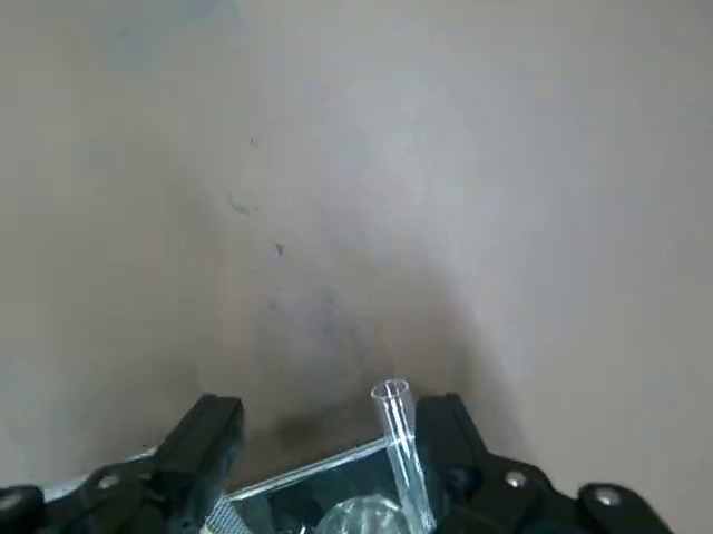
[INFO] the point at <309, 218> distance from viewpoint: 244 millimetres.
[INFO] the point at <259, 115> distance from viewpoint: 247 millimetres.
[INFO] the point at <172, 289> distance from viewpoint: 252 millimetres.
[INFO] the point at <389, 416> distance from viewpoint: 238 millimetres.
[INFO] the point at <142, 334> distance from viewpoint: 254 millimetres.
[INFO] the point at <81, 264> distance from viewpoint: 258 millimetres.
